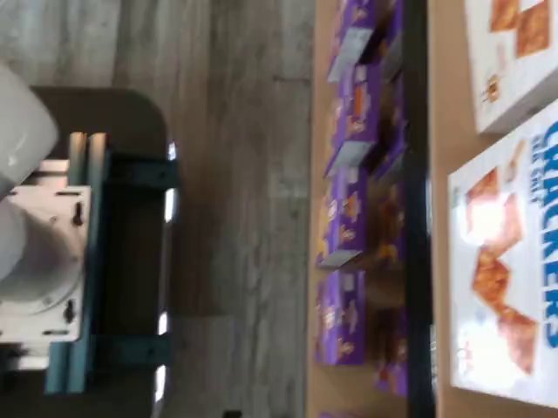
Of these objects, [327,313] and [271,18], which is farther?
[271,18]

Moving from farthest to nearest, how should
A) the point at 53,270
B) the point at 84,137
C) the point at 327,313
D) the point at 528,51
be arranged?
the point at 327,313 > the point at 84,137 > the point at 53,270 > the point at 528,51

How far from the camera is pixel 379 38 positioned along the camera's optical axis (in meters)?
1.035

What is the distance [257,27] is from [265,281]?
57.9cm

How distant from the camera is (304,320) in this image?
1067mm

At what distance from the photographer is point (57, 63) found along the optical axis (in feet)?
3.728

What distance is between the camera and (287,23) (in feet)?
3.977

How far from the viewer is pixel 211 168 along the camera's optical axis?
1.120m

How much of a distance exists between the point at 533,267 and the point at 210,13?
1.102m

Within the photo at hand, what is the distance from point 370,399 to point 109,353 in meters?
0.513

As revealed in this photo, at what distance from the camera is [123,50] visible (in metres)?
1.158

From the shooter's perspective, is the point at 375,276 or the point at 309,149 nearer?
the point at 375,276

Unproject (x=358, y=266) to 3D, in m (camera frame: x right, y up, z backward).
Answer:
(0.140, -0.092, -1.018)

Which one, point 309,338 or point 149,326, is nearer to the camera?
point 149,326

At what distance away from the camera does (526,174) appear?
0.270 metres

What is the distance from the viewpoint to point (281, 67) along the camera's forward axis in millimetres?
1186

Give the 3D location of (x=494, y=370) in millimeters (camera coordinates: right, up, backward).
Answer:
(112, -82, -286)

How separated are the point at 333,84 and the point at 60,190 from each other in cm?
63.2

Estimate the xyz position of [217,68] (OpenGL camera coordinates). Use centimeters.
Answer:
(-15.3, 33.4, -117.1)

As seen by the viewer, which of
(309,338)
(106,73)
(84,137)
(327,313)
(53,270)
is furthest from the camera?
(106,73)

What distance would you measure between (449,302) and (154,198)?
504 mm

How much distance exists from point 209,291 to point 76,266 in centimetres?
44.3

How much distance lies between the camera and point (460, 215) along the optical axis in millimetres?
343
